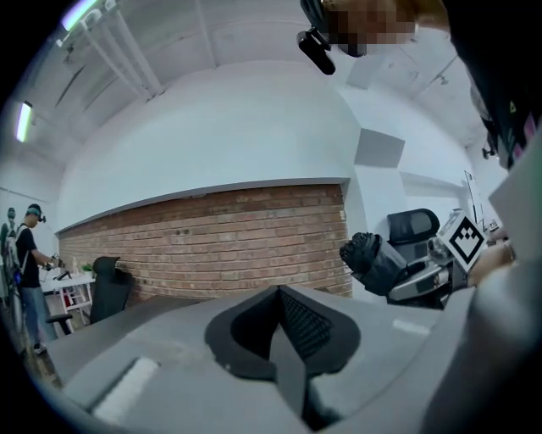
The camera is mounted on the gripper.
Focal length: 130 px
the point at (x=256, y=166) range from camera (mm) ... 670
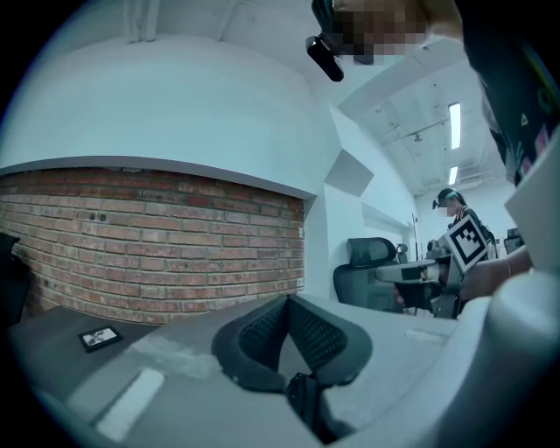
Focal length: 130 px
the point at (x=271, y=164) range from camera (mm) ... 605
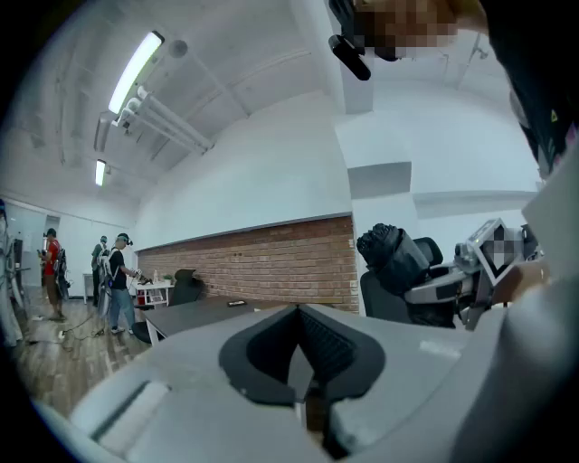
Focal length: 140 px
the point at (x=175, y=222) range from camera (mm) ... 1676
